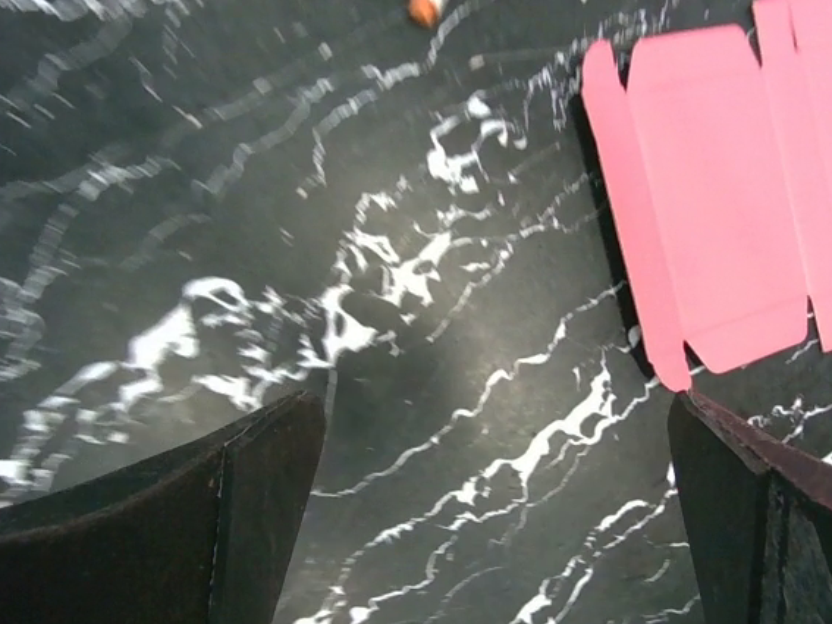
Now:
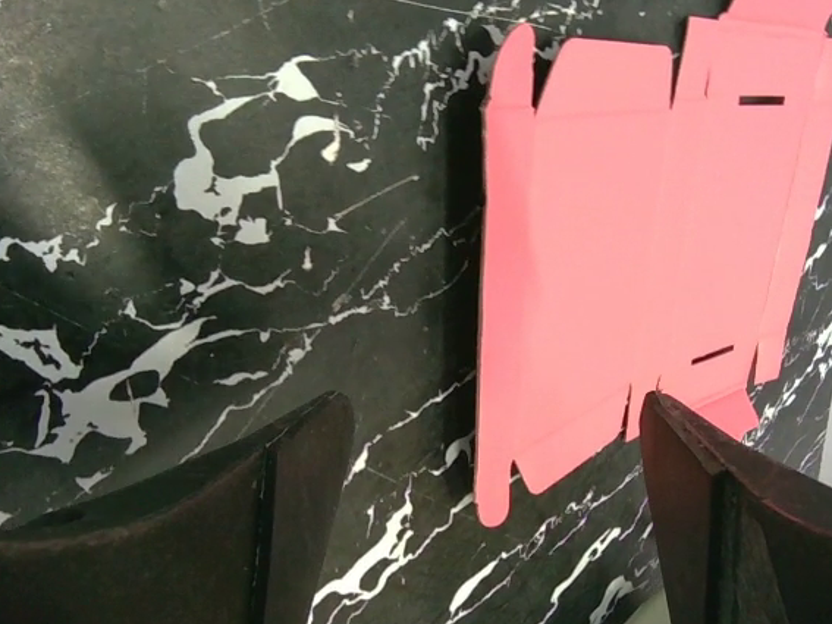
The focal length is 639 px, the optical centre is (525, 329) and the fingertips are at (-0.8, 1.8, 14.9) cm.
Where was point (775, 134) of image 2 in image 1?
out of view
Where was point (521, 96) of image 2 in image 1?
[610, 82]
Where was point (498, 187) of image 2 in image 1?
[607, 144]
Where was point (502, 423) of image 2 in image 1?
[664, 319]
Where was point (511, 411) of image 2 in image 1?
[671, 307]
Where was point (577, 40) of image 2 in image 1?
[644, 39]
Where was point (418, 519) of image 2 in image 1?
[617, 386]
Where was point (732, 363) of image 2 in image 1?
out of view
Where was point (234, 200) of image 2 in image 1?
[456, 169]
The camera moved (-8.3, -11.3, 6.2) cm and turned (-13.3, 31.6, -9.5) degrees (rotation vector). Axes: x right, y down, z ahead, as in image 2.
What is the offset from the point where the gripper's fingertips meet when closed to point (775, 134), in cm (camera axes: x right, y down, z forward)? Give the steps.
Same point in image 1: out of view, so can't triangulate
Depth ≈ 29.1 cm
Right of the camera ≈ 11.5 cm
Down from the camera ≈ -9.0 cm
Offset = (right, down, depth) - fingertips = (11.5, -9.0, 29.1) - (-0.8, 1.8, 14.9) = (12.3, -10.8, 14.2) cm
Between the fingers? no
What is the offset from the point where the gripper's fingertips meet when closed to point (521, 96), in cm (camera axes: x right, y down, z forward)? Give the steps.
Same point in image 1: (610, 82)
Lens distortion: small
With the camera's turn undone = (610, 82) rotated by (13.3, -31.6, 9.5) degrees = (292, -148)
Shift in y = -148 - 96 = -244 px
Pixels from centre = -148 - 329 = -477 px
Depth = (focal length * move down - pixels from centre * move ahead) / shift = (639 * (-11.3) - (-477) * 6.2) / (-244) = (-7220.7 - (-2957.4)) / (-244) = -4263.3 / (-244) = 17.5 cm
Right of the camera = (x - centre x) * depth / focal length = (521 - 525) * 17.5 / 639 = -0.1 cm
Down from the camera = (y - centre y) * depth / focal length = (96 - 329) * 17.5 / 639 = -6.4 cm
Offset = (right, down, depth) - fingertips = (-0.1, -6.4, 17.5) - (-0.8, 1.8, 14.9) = (0.7, -8.2, 2.6) cm
Between the fingers? no
